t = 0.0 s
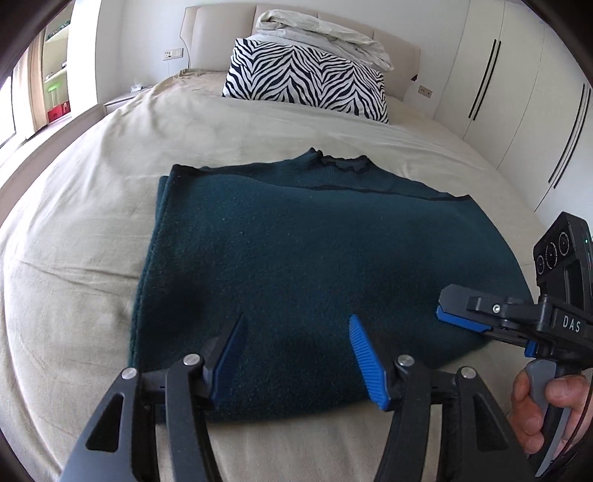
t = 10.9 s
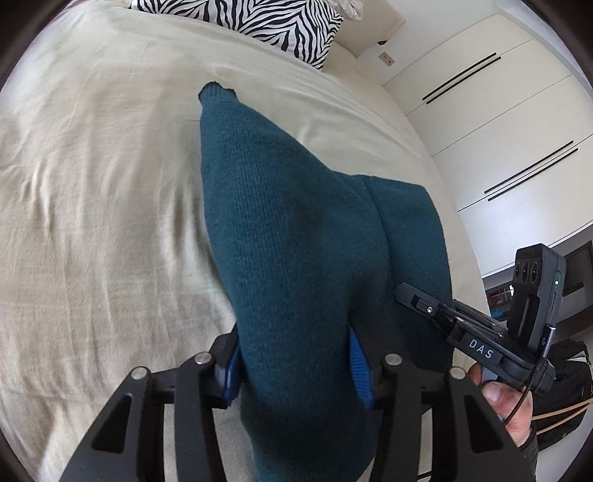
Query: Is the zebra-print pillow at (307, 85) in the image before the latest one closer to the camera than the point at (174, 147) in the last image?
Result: No
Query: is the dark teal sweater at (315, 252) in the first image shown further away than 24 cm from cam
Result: No
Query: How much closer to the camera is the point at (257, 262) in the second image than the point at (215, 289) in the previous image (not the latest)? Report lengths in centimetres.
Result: 5.6 cm
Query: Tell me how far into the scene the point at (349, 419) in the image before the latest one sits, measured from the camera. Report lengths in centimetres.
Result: 11.2 cm
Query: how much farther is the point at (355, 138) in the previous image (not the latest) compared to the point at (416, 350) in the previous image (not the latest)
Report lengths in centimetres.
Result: 29.4 cm
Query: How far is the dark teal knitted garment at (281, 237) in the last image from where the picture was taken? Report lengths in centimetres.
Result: 9.3 cm
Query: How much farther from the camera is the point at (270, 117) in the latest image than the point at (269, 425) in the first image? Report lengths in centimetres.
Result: 12.5 cm
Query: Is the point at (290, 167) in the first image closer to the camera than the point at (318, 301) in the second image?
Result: No
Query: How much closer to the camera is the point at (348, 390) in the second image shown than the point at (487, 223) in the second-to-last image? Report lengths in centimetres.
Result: 19.2 cm
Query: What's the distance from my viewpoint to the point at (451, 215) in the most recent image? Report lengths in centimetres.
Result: 64.2 cm
